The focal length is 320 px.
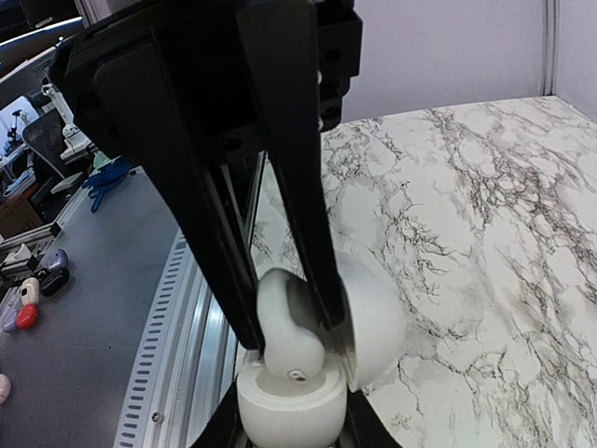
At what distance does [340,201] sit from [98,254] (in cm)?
42.4

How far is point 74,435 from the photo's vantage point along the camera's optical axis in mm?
248

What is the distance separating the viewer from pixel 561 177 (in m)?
0.36

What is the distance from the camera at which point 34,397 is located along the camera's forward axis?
0.962ft

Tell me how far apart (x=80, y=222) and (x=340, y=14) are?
2.368 feet

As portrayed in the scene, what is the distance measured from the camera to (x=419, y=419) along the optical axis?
0.682ft

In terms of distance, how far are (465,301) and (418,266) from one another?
0.214 feet

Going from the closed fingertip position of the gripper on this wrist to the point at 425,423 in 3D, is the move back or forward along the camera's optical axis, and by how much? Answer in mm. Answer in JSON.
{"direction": "forward", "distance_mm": 110}

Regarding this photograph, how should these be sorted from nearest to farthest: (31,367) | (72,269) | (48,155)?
(31,367) → (72,269) → (48,155)

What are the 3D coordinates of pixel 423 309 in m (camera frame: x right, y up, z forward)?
(0.127, -0.084, 0.284)

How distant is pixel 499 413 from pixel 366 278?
0.24 metres

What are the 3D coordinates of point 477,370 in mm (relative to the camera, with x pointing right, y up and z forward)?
(159, -126, 223)

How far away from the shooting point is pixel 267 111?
63 mm

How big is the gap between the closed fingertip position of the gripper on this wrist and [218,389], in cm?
22.0

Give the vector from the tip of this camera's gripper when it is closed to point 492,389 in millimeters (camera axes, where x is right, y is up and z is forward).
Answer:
(165, -86, 111)

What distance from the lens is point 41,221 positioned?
220.0 centimetres

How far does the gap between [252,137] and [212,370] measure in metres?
0.26

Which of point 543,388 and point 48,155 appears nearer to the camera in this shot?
point 543,388

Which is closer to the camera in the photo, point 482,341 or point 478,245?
point 482,341

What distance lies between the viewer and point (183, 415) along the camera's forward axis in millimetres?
256

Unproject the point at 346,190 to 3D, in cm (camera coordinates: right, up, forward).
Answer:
(8.1, 4.5, 45.7)

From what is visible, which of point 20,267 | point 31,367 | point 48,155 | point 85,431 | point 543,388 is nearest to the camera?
point 543,388

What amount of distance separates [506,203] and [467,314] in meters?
0.18

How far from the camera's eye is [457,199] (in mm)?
385

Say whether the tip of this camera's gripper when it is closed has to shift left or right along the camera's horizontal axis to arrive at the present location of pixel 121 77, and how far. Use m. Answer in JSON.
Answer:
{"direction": "left", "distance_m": 0.040}

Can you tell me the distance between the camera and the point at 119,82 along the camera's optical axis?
0.06 metres
